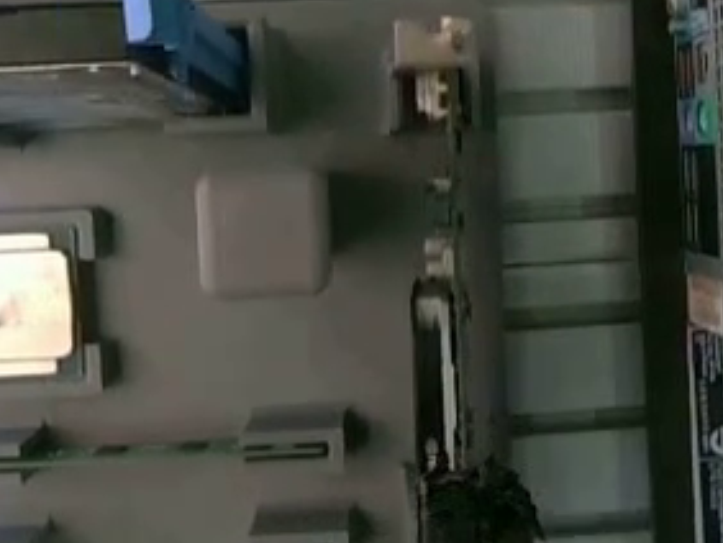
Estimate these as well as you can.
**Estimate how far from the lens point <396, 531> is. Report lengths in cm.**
Somewhere near 37.4 cm.

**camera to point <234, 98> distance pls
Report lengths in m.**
It's 0.325 m away.

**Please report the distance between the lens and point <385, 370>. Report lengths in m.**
Roughly 0.372 m.

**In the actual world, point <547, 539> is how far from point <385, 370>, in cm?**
It's about 8.9 cm.

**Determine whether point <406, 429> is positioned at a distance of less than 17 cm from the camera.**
No

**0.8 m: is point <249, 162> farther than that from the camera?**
No

